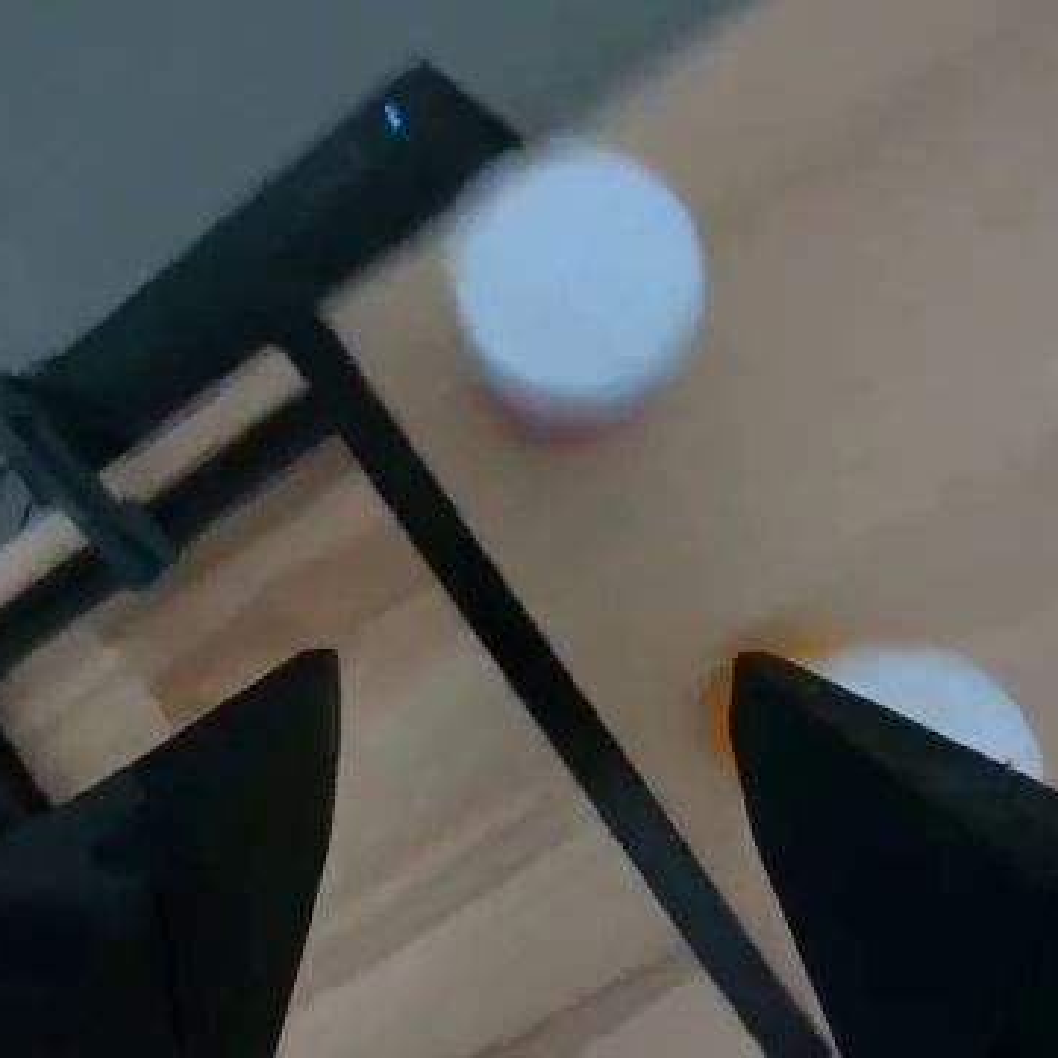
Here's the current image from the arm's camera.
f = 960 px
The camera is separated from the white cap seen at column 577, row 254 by 6 in.
